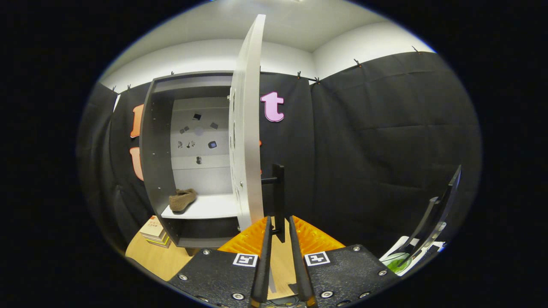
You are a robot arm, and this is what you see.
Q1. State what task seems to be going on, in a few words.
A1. Opening or closing a cabinet door.

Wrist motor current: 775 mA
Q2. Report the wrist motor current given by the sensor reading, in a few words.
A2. 775 mA

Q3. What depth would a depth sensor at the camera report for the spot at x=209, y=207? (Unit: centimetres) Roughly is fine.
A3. Around 53 centimetres.

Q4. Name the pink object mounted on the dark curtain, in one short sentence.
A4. It is a decorative letter "t".

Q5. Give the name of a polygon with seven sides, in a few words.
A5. A heptagon

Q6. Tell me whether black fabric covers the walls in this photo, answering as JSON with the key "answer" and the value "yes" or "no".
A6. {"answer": "yes"}

